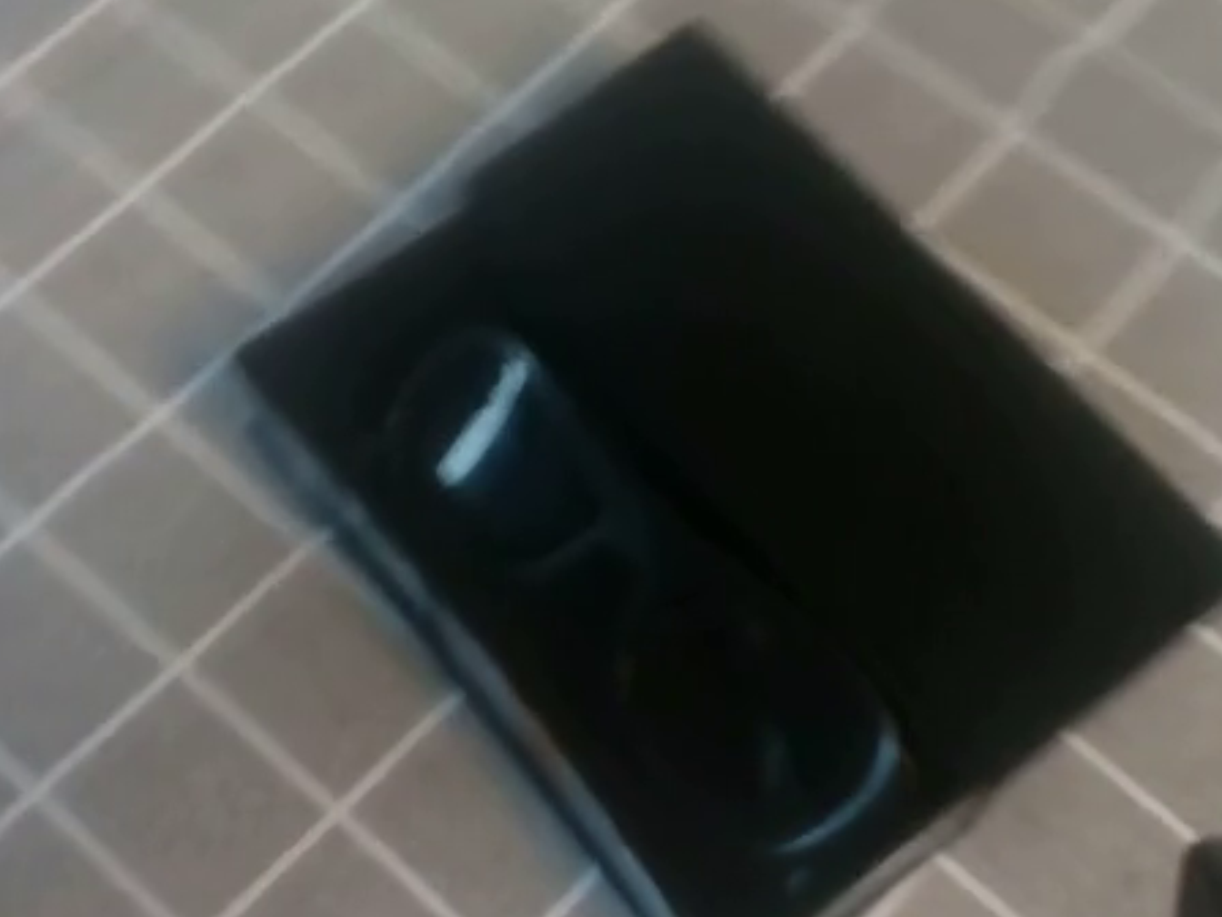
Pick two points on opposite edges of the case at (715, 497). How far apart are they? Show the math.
Physical span ~ 13.3 cm
Edge pixels: (468, 696), (970, 292)
Span in pixels = sqrt((970 - 468)**2 + (696 - 292)**2) = 644 px
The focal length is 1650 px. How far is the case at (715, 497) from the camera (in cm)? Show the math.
Distance from the camera = focal length * physical span / span in pixels = 1650 * 13.3 / 644 = 34.1 cm
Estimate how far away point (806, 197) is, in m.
0.35
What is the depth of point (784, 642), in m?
0.32
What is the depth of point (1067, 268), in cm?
39.0
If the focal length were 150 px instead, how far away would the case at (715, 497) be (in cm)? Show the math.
Distance from the camera = focal length * physical span / span in pixels = 150 * 13.3 / 644 = 3.1 cm
